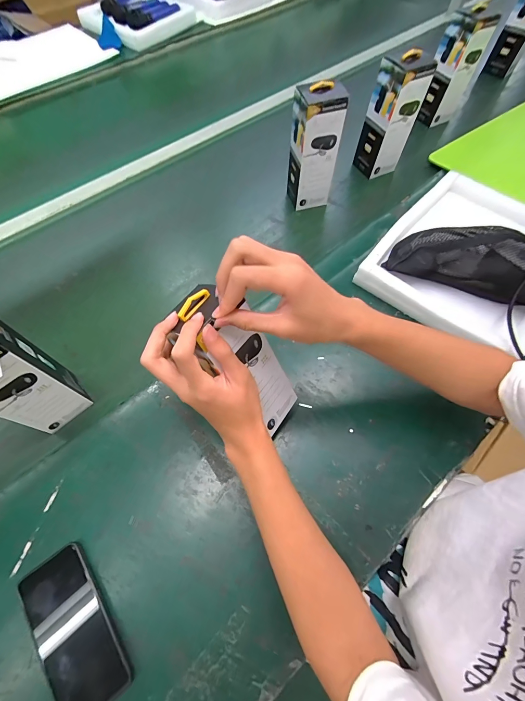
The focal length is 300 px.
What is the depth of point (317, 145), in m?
0.561
